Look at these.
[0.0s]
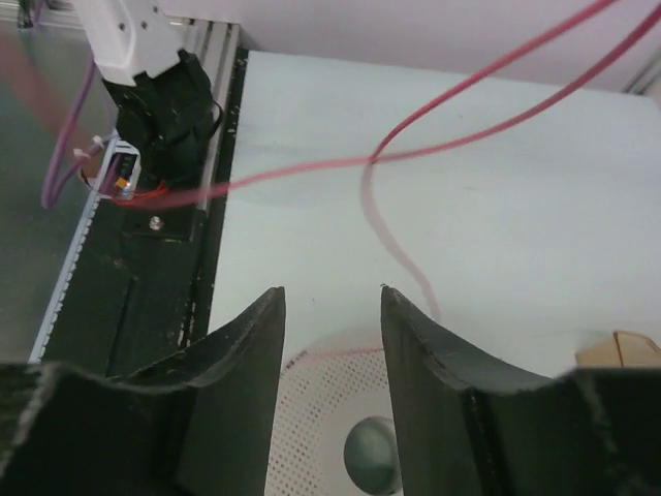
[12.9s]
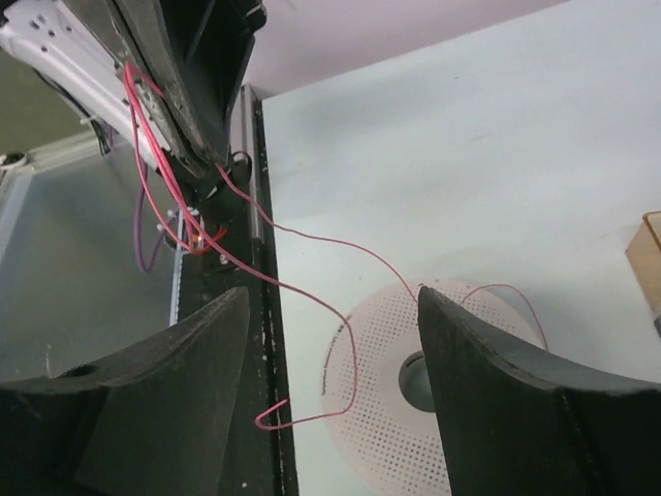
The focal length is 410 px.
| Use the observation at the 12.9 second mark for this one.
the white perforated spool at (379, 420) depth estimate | 34.4 cm |
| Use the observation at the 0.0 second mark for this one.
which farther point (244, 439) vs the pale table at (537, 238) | The pale table at (537, 238) |
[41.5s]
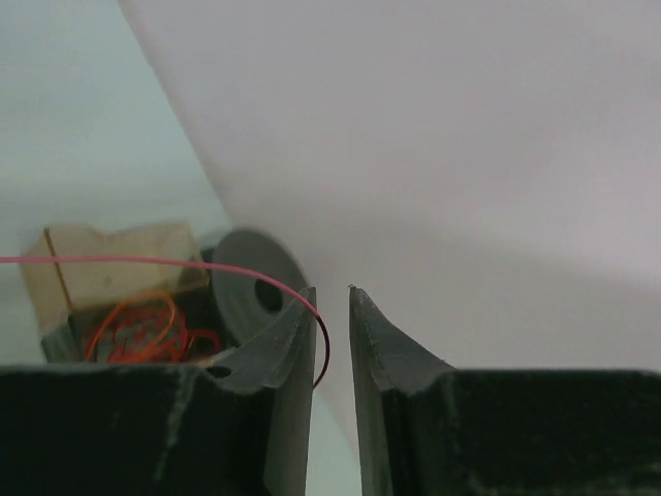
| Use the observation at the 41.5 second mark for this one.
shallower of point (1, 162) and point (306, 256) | Point (1, 162) |
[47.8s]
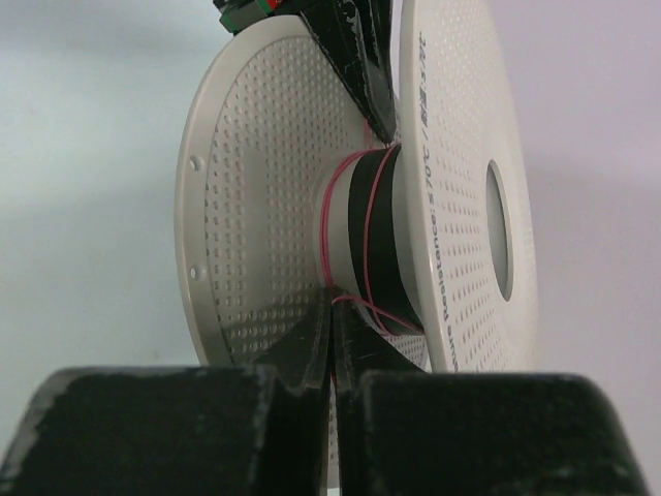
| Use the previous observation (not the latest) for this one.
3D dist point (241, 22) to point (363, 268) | 39.9 cm |
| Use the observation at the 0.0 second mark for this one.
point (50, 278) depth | 40.1 cm |
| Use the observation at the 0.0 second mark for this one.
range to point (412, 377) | 8.7 cm |
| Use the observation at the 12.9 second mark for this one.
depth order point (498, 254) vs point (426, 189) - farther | Point (426, 189) |
